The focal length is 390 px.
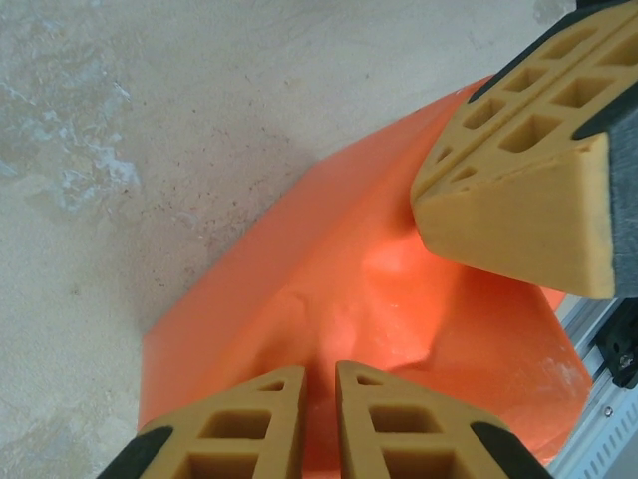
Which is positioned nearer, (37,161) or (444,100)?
(444,100)

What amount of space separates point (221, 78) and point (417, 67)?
145 mm

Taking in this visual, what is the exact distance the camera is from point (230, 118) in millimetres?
235

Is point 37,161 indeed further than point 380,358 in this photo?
Yes

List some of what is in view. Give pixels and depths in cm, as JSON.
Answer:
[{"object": "paper", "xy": [328, 289], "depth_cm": 9.7}, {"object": "tabletop", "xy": [150, 120], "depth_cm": 21.8}]

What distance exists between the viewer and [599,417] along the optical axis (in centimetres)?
37.3

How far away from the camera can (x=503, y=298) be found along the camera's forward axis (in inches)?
4.77

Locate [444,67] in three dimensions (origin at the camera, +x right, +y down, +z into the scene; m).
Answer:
(0.099, -0.129, 0.295)

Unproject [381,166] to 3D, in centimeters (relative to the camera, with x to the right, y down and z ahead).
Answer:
(2.0, -2.1, 11.7)

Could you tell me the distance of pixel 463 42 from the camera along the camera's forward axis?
0.301m

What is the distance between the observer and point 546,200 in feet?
0.235

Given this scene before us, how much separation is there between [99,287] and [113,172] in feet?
0.209

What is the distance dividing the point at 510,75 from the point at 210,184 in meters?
0.174

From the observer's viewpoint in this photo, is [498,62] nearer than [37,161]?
No

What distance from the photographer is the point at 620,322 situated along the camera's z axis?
369 mm

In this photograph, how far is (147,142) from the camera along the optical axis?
0.715 ft

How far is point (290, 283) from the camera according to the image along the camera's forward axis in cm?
9.9

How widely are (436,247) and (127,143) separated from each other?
18.8 cm
